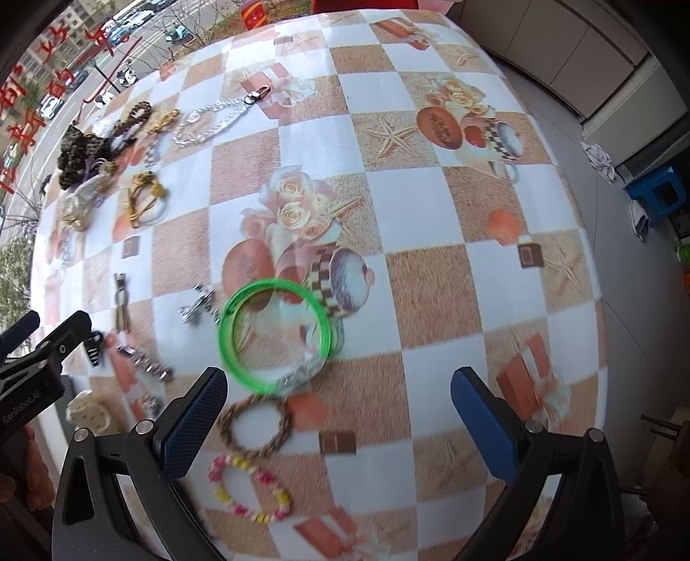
depth of pixel 416,102	19.4 cm
pixel 259,284 range from camera	17.7 cm
pixel 160,155 vs pixel 516,391 closest	pixel 516,391
measured depth of pixel 175,162	20.2 cm
distance from camera to pixel 294,496	16.4 cm
pixel 416,102 to pixel 516,391 straight line	26.7 cm
